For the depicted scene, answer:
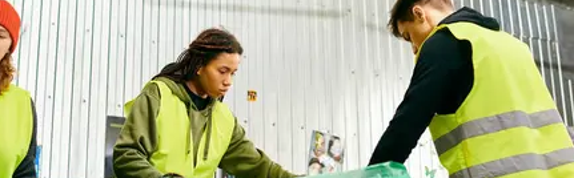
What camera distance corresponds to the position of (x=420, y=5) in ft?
6.71

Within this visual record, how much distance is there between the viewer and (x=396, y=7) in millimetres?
2117

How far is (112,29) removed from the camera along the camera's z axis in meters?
3.60

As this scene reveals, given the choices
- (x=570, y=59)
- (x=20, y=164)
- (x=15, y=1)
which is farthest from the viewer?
(x=570, y=59)

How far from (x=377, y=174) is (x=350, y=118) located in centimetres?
277

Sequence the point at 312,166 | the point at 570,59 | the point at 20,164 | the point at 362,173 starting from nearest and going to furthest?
the point at 362,173 → the point at 20,164 → the point at 312,166 → the point at 570,59

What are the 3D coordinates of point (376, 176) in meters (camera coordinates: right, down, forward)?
(0.19, 0.19, 1.50)

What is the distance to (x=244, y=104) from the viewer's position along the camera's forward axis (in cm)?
387

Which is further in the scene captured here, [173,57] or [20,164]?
[173,57]

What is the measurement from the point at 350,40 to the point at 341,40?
8 cm

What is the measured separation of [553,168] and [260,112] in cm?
243

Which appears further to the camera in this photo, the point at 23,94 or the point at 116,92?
the point at 116,92

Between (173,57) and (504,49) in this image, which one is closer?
(504,49)

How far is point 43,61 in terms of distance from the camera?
337 cm

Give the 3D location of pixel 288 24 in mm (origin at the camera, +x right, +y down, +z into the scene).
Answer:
(7, -401, 4231)

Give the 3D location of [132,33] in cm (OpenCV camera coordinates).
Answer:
(-84, -30, 366)

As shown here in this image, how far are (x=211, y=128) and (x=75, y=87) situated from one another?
1.49 metres

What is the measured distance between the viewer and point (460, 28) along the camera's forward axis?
1.72m

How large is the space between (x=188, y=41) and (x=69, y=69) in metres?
0.70

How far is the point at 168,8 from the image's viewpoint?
381 cm

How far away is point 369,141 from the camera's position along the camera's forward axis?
428 centimetres

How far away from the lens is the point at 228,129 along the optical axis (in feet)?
7.47

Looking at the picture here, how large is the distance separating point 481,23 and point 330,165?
234 centimetres
